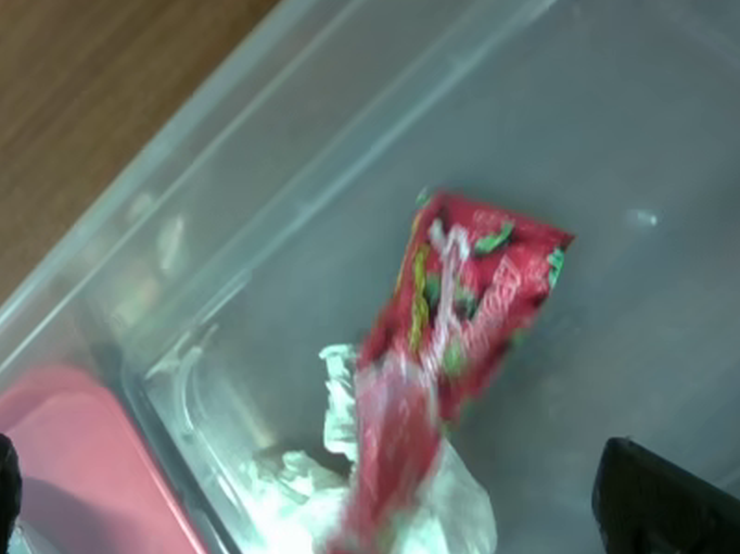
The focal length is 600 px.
Looking at the image, how far left or right of the fingertips is the red snack wrapper at 472,314? Report lengths in cm. Just the number. Positive means right. -> +4.8
Is the red snack wrapper at 472,314 still farther away than 20 cm along the line the tool tip is pointing? -> no
